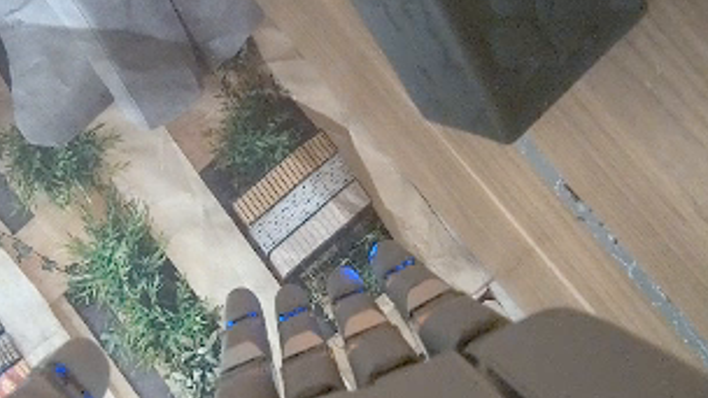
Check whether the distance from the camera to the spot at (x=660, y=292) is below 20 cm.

nope

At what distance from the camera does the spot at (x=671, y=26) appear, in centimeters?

16.6 cm

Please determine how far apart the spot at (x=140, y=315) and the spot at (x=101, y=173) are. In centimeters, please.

13.7 cm

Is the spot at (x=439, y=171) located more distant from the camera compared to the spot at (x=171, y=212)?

nope

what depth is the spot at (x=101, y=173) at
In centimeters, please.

50.1 cm

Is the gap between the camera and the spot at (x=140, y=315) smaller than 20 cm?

nope

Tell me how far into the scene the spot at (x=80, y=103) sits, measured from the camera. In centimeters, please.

51.3 cm

